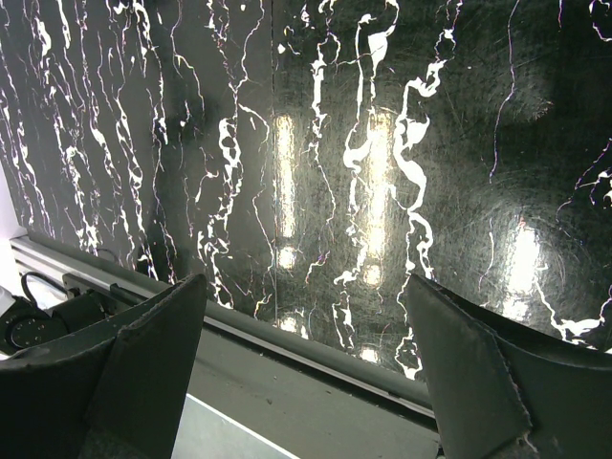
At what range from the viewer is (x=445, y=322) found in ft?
0.354

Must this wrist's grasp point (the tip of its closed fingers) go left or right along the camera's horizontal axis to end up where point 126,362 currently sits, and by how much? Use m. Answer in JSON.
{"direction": "left", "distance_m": 0.040}

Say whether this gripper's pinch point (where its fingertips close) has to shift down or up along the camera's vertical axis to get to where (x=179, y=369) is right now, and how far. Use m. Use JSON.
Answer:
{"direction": "down", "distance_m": 0.024}

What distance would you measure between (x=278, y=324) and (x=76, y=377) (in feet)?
1.051

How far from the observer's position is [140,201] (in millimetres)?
447

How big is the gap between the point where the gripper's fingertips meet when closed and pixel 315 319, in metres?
0.212

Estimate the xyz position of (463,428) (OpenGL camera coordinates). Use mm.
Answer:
(40, -51, -96)

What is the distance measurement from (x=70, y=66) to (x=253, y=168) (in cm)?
29.6

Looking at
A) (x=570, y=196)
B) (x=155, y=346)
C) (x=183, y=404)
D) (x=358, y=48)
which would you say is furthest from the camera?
(x=358, y=48)

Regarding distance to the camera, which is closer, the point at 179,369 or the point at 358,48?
the point at 179,369

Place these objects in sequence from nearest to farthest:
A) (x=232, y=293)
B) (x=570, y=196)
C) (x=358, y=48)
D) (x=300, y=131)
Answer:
(x=570, y=196) < (x=358, y=48) < (x=300, y=131) < (x=232, y=293)

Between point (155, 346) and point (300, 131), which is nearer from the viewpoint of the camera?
point (155, 346)

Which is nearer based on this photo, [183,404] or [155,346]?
[155,346]

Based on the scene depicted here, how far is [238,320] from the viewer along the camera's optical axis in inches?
16.56

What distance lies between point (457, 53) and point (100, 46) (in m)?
0.375

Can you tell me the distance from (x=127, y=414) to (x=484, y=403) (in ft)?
0.268

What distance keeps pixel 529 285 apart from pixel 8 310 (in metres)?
0.562

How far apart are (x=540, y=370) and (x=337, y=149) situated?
0.240 meters

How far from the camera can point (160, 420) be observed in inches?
4.05

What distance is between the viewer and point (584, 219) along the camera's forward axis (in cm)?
21.5

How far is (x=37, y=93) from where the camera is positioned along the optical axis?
1.647ft

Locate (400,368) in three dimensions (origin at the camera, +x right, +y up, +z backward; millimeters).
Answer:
(76, -114, -314)

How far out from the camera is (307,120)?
0.963 feet

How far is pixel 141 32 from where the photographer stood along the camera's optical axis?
363mm

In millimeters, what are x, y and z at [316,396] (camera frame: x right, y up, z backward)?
(6, -166, -380)

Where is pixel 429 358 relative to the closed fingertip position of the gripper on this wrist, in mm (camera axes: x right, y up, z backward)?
(41, -22, 27)

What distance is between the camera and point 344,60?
0.863 ft
